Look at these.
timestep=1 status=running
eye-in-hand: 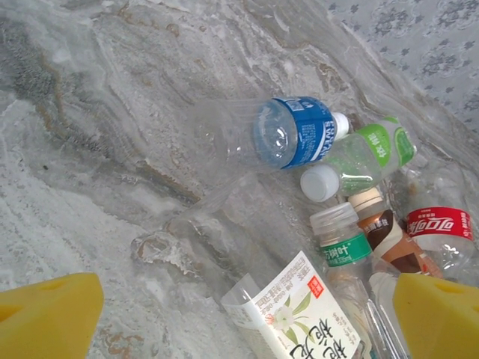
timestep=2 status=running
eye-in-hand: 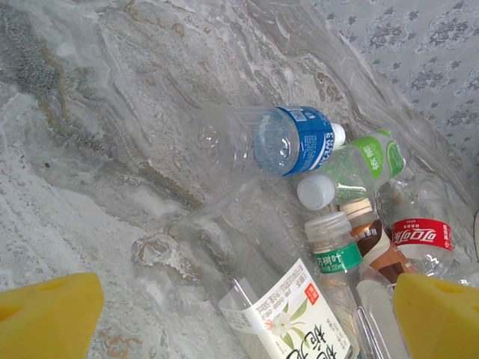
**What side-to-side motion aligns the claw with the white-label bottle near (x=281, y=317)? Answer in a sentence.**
The side-to-side move that centers the gripper on the white-label bottle near (x=281, y=317) is 2.3 cm right.

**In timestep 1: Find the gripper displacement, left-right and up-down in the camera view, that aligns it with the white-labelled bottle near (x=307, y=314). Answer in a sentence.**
The sideways and vertical offset from the gripper's axis to the white-labelled bottle near (x=307, y=314) is 4.1 cm right and 9.5 cm down.

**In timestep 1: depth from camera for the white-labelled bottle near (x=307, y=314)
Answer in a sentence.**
The white-labelled bottle near (x=307, y=314) has a depth from the camera of 19.7 cm.

